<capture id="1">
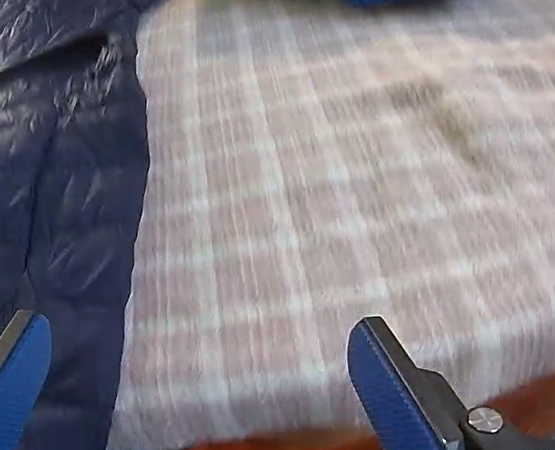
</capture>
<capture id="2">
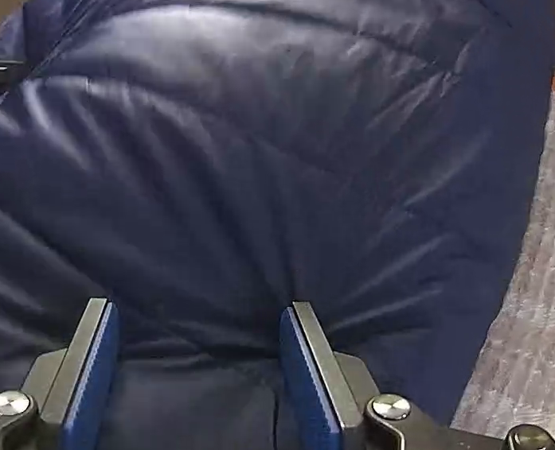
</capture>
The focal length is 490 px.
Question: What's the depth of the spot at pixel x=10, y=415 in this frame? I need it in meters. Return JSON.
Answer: {"estimate_m": 0.069}

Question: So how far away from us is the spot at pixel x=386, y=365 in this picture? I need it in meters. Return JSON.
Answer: {"estimate_m": 0.115}

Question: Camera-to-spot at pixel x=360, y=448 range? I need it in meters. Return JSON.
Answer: {"estimate_m": 0.076}

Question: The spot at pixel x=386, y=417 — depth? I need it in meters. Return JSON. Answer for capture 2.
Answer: {"estimate_m": 0.080}

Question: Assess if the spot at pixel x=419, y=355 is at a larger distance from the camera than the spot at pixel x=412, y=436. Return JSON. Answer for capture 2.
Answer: {"estimate": true}

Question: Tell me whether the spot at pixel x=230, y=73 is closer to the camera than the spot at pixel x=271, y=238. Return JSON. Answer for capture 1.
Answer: {"estimate": false}

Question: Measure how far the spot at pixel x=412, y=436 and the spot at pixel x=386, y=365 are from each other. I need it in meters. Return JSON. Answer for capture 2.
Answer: {"estimate_m": 0.040}

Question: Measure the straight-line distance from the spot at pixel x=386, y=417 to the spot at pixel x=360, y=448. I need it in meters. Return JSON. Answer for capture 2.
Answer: {"estimate_m": 0.007}

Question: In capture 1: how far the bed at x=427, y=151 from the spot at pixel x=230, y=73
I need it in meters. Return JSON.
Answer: {"estimate_m": 0.175}

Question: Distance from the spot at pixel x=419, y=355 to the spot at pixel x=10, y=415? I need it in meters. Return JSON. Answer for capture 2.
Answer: {"estimate_m": 0.093}

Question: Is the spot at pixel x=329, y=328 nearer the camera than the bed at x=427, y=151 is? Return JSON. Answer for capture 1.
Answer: {"estimate": true}

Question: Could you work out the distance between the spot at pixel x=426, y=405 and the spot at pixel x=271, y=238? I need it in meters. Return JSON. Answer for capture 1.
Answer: {"estimate_m": 0.196}

